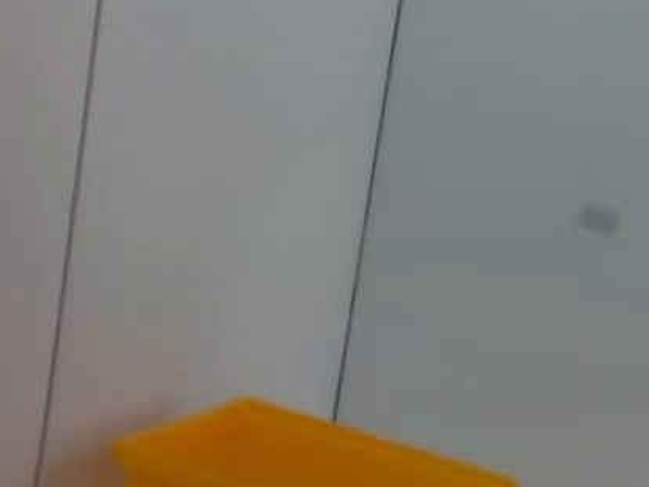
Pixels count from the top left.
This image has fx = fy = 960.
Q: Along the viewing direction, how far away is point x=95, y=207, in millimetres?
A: It's 517 millimetres away.
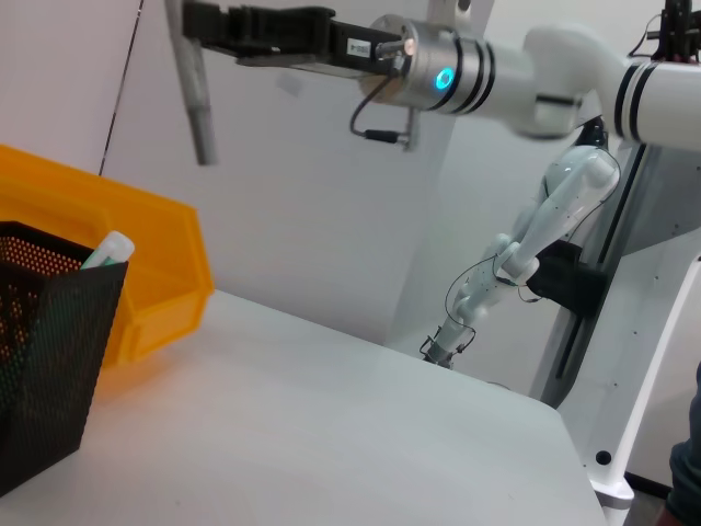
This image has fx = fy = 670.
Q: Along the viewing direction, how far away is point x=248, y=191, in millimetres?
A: It's 809 millimetres away.
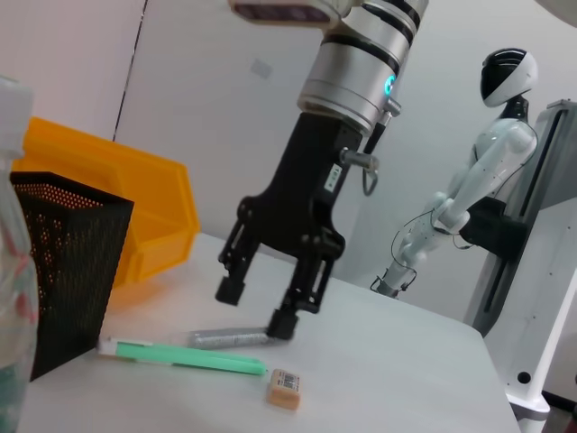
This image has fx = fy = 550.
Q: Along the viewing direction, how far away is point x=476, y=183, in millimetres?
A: It's 1785 millimetres away.
